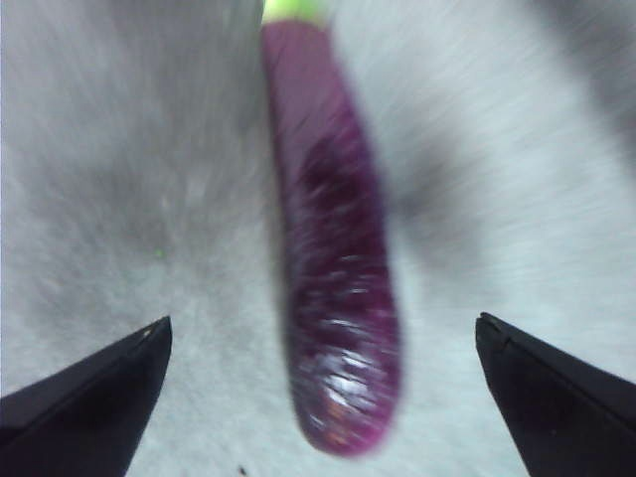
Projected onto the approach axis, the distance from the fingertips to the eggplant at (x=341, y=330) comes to 8 mm.
